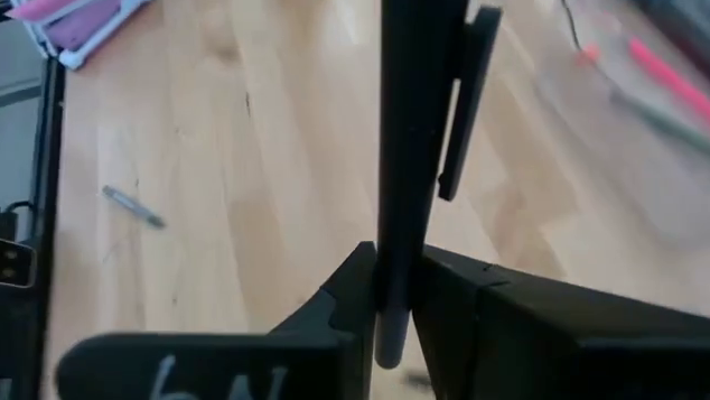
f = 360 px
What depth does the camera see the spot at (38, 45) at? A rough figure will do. 482 mm
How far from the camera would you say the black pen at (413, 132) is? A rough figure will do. 66 mm
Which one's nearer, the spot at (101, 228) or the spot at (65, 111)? the spot at (101, 228)
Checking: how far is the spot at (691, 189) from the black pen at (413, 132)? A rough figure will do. 414 mm
